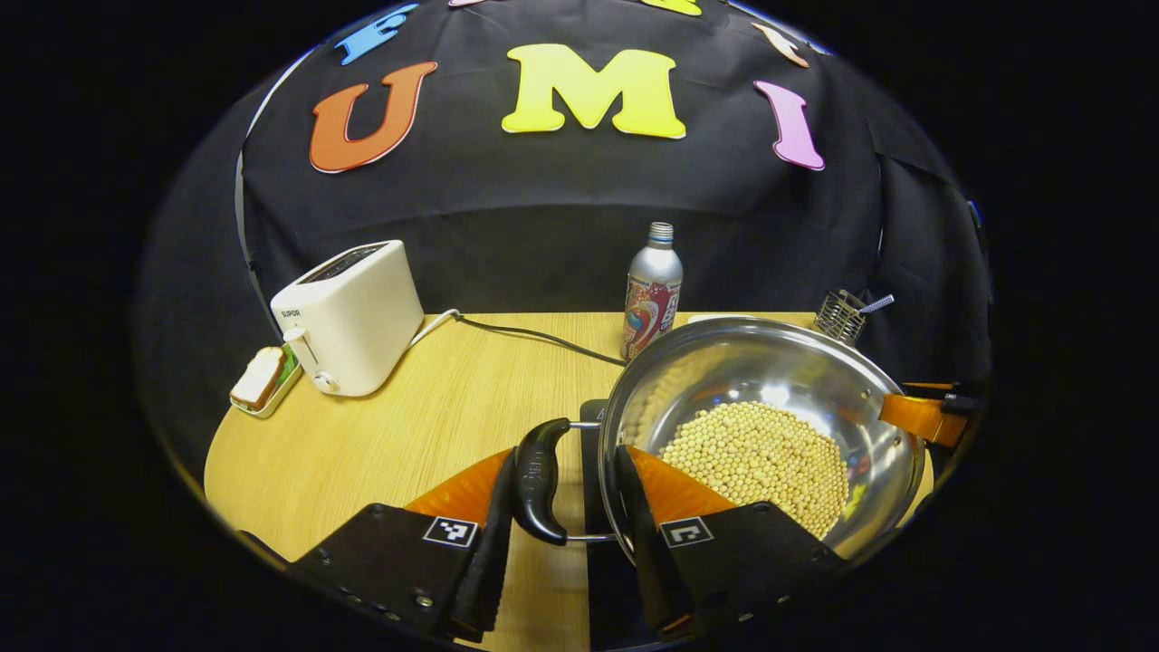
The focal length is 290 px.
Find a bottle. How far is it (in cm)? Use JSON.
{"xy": [657, 270], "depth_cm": 28.1}
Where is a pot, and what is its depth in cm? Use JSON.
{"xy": [730, 359], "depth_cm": 21.7}
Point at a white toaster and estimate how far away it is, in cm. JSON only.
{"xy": [348, 311], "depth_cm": 23.8}
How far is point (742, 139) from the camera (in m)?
0.387
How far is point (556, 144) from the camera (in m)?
0.412
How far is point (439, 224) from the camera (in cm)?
45.9
